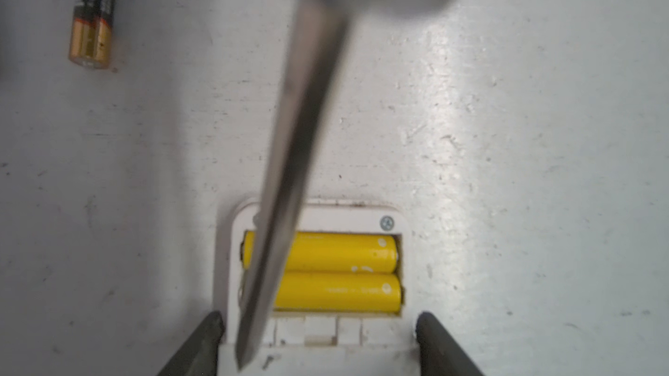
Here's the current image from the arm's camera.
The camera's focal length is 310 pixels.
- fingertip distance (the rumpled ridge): Not in frame
- white plastic remote in view: 1
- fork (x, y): Not in frame
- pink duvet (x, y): Not found
